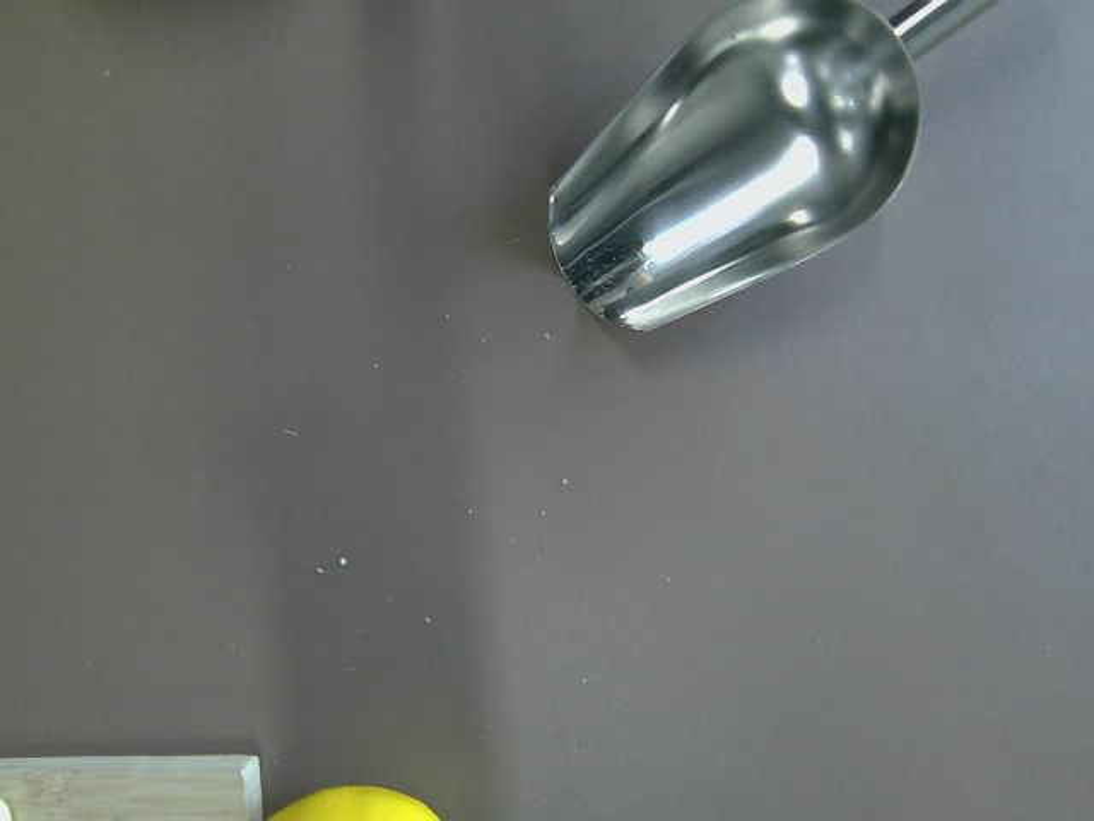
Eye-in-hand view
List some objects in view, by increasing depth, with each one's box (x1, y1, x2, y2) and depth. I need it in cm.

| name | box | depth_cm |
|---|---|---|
| metal scoop | [549, 0, 995, 330] | 30.8 |
| wooden board | [0, 756, 262, 821] | 34.0 |

